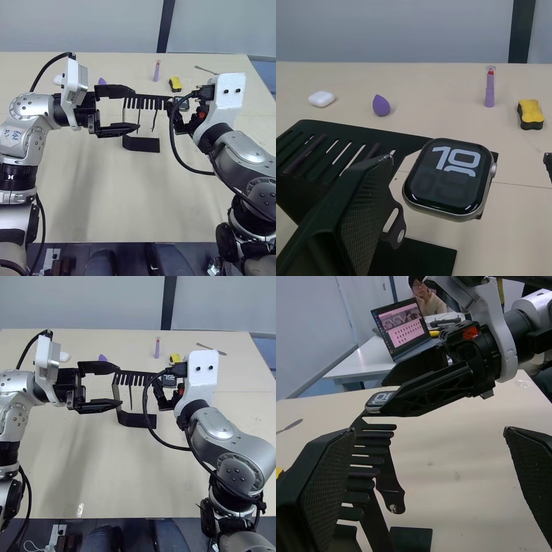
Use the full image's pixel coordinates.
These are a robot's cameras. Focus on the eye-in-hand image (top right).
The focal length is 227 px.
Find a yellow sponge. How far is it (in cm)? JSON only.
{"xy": [530, 113], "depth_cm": 39.1}
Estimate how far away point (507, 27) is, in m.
0.674
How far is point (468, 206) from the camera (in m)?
0.090
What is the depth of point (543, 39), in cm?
68.8
